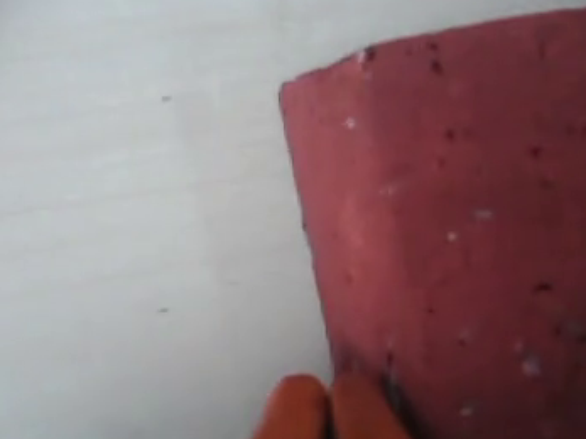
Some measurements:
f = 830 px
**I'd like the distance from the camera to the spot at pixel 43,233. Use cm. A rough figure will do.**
14 cm

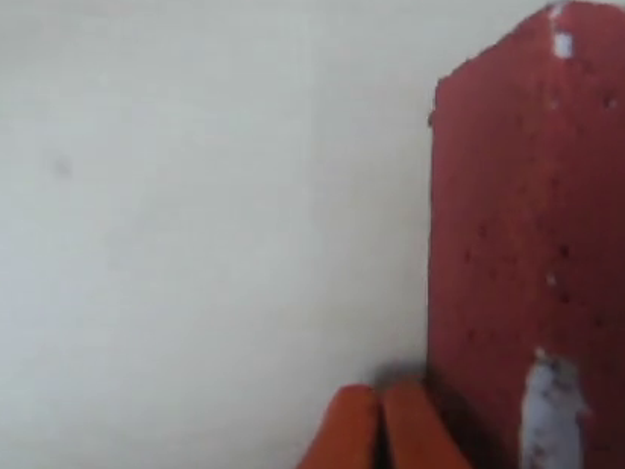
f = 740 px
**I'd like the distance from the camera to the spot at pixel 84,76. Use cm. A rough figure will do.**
13 cm

